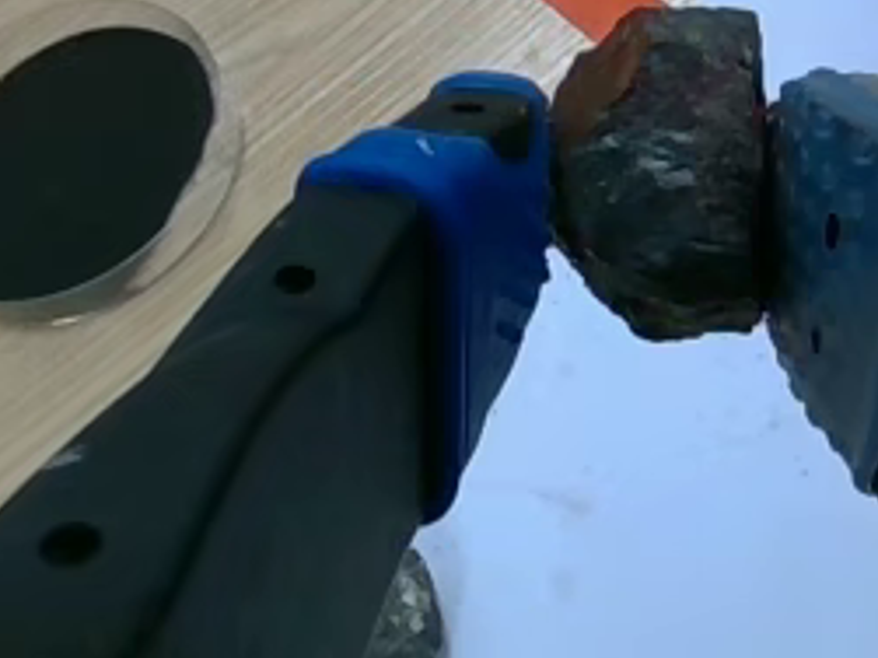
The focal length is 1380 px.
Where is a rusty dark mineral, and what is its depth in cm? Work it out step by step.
Location: (655, 113)
Opposite edges: (659, 12), (659, 337)
Size in pixels = 337 - 12 = 325 px
Real size ~ 3.5 cm
Distance from the camera = focal length * real size / size in pixels = 1380 * 3.5 / 325 = 14.9 cm
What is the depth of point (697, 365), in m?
0.28
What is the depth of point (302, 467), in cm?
9.3
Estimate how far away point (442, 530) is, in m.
0.27
